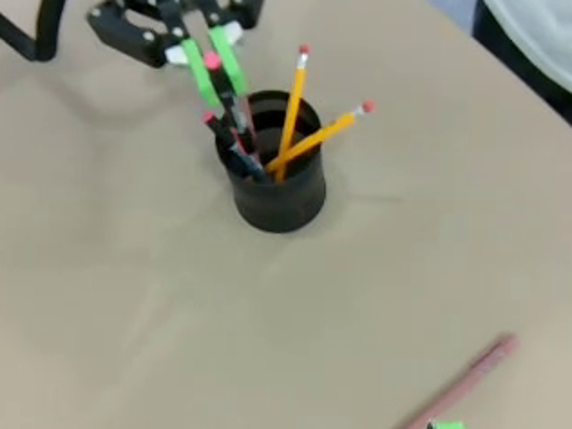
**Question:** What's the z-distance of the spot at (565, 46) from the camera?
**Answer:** Approximately 0.695 m.

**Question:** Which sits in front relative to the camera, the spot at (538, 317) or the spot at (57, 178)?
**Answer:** The spot at (538, 317).

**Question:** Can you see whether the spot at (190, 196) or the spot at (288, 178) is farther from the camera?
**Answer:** The spot at (190, 196).

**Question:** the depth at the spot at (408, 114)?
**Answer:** Approximately 0.606 m.

